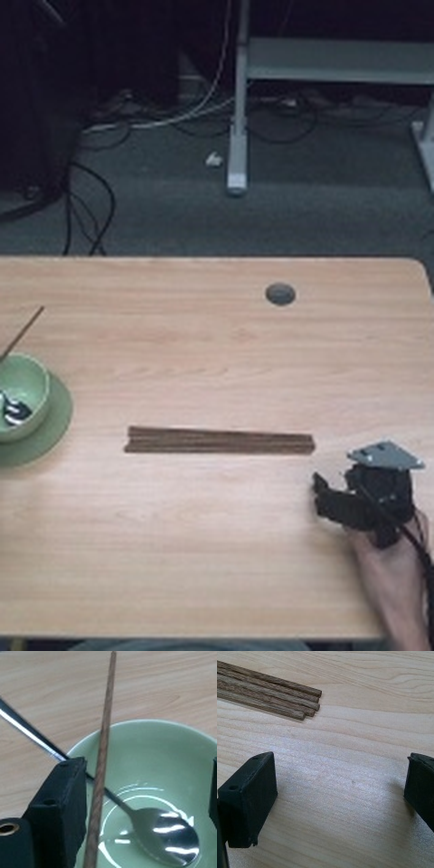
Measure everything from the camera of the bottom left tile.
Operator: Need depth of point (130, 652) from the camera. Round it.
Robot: Approximately 39 cm.
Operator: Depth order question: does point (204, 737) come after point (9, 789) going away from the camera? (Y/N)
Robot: N
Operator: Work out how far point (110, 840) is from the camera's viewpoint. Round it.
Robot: Somewhere near 20 cm.
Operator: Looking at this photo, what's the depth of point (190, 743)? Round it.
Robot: Depth: 19 cm.
